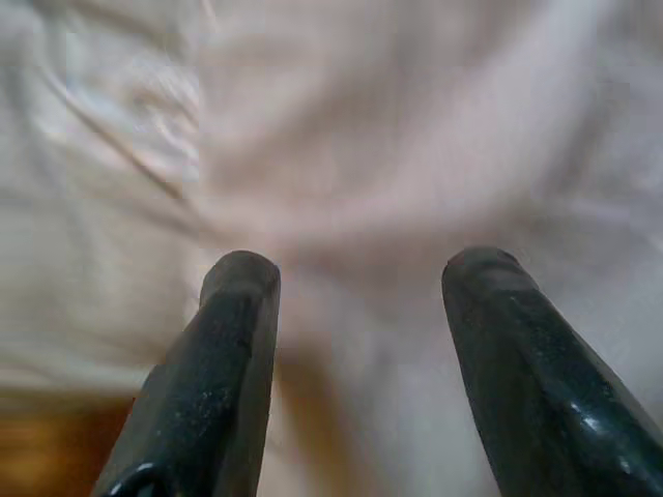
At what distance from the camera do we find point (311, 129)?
125 mm

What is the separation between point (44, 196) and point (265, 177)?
19.0cm

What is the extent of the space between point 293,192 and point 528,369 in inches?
3.38

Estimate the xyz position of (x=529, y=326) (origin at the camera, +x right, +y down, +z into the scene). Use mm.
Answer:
(32, 13, 67)

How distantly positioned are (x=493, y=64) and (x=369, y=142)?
0.047 metres

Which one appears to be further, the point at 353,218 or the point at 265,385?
the point at 353,218

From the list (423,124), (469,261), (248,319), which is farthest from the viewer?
(423,124)

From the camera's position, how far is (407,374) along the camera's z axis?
0.140 meters

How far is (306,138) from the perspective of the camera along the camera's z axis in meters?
0.126

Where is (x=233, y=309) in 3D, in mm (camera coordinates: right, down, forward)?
(-17, 10, 70)

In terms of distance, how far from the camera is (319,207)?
0.128 m

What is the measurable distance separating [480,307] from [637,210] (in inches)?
4.10

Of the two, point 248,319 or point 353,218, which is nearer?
point 248,319

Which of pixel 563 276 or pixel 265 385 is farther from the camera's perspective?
pixel 563 276

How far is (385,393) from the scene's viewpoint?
0.139 meters

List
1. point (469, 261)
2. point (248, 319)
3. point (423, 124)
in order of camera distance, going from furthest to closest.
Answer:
point (423, 124) > point (469, 261) > point (248, 319)

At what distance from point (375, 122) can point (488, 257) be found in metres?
0.057

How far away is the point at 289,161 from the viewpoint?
5.00 inches

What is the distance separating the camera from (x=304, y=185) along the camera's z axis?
12.7cm

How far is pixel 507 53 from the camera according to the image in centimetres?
13.0

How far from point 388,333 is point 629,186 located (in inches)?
3.86

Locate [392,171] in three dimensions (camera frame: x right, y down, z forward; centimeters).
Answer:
(1.8, -2.4, 12.9)

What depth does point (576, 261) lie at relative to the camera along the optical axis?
143 mm
